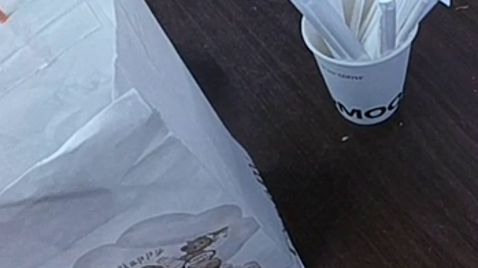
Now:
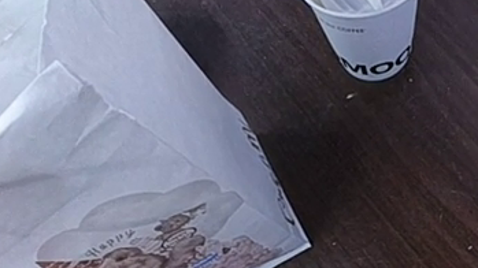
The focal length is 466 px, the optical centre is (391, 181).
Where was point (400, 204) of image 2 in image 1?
[392, 238]
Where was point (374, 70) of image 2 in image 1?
[368, 114]
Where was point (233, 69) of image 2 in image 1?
[234, 110]
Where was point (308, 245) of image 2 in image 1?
out of view
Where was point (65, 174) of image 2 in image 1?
[118, 190]
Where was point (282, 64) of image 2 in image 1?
[281, 107]
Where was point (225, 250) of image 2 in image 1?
out of view
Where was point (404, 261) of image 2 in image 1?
out of view
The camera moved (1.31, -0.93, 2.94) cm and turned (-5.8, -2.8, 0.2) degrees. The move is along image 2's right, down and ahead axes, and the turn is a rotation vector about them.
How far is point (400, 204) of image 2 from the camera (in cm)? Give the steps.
Match in image 1: (392, 238)
Lens distortion: small
Corrected for the turn = (392, 238) rotated by (5.8, 2.8, -0.2) degrees = (415, 191)
Parallax in x = 415 - 400 = 15 px
Pixels from centre = 415 - 391 = 24 px
Depth = (focal length * move right - pixels from centre * move ahead) / parallax = (466 * 1.31 - 24 * 2.94) / 15 = (610.46 - 70.56) / 15 = 539.9 / 15 = 36.0 cm
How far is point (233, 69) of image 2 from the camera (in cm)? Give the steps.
Match in image 1: (234, 110)
Lens distortion: too large to triangulate
Estimated depth: about 40.4 cm
